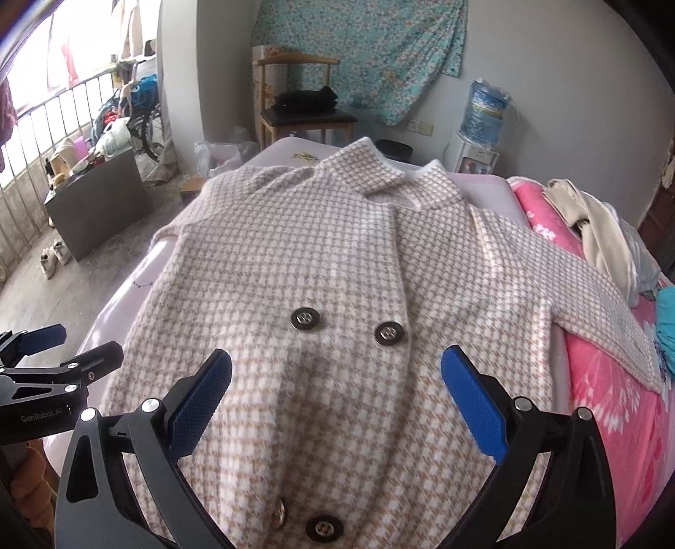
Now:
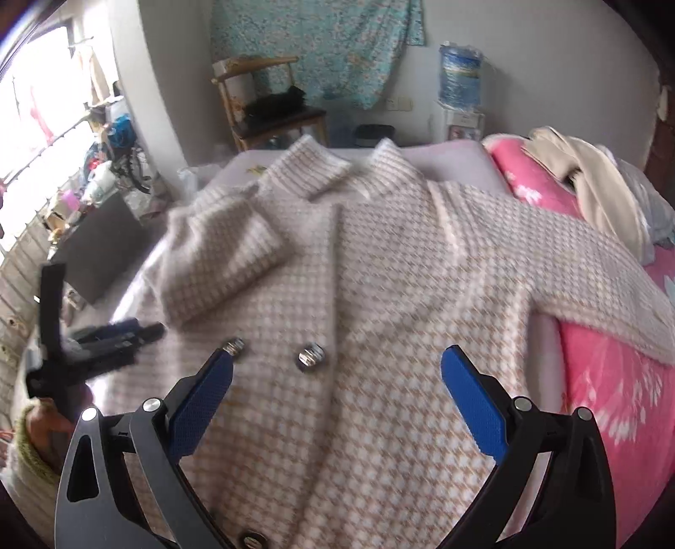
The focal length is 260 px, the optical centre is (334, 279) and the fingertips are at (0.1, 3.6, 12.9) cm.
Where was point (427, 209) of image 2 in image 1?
[469, 228]
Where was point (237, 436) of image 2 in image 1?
[316, 407]
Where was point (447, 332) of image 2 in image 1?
[493, 327]
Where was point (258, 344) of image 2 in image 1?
[334, 316]
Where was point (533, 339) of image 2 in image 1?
[552, 342]
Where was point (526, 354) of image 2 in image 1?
[549, 352]
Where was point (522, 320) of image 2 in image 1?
[546, 326]
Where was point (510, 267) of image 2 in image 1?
[535, 286]
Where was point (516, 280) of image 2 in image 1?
[540, 296]
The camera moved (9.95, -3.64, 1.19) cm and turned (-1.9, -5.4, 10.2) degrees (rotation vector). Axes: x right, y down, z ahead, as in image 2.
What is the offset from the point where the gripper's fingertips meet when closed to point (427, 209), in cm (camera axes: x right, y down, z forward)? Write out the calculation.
Match in image 1: (469, 228)
Lens distortion: too large to triangulate
Depth ≈ 32.8 cm
Right of the camera ≈ 12.5 cm
Down from the camera ≈ -9.5 cm
Offset = (right, down, depth) - fingertips = (12.5, -9.5, 32.8) - (0.1, 3.6, 12.9) = (12.4, -13.1, 19.9) cm
Between the fingers? no
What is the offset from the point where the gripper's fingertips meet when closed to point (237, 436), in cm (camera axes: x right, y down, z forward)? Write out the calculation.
Match in image 1: (316, 407)
Lens distortion: too large to triangulate
Depth ≈ 17.2 cm
Right of the camera ≈ -7.9 cm
Down from the camera ≈ 12.7 cm
Offset = (right, down, depth) - fingertips = (-7.9, 12.7, 17.2) - (0.1, 3.6, 12.9) = (-8.0, 9.1, 4.3) cm
Between the fingers? no
